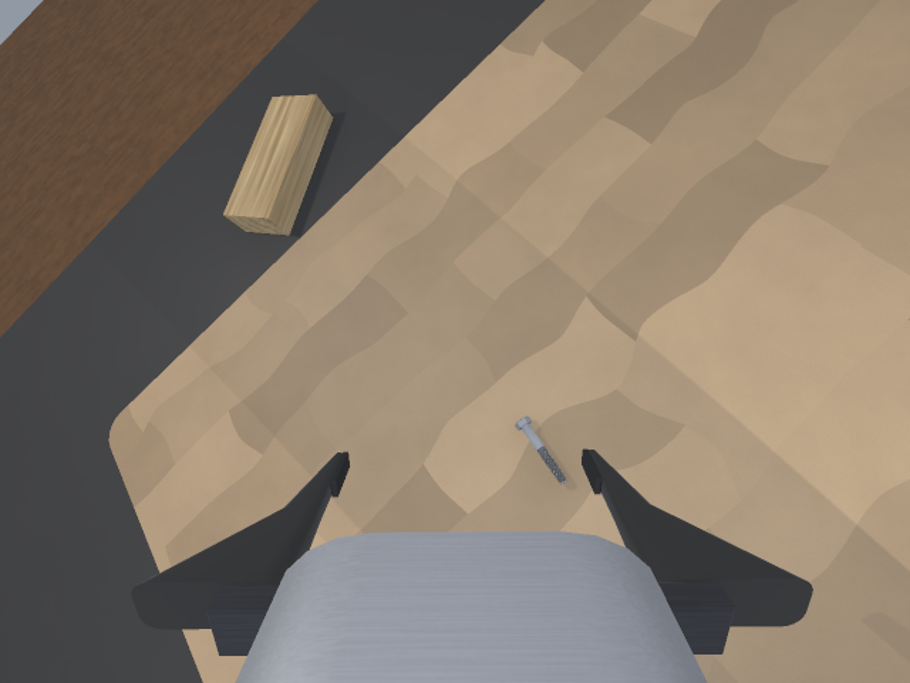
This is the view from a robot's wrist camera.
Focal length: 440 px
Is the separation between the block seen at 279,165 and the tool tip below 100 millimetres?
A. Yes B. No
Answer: B. No
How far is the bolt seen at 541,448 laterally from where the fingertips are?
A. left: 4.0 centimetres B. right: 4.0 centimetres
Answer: B. right: 4.0 centimetres
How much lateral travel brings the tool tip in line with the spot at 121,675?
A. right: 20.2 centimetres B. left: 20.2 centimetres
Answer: B. left: 20.2 centimetres
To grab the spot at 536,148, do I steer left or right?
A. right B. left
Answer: A. right
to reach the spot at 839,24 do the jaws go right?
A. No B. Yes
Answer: B. Yes
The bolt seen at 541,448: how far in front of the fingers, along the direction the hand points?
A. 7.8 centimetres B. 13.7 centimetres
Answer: A. 7.8 centimetres
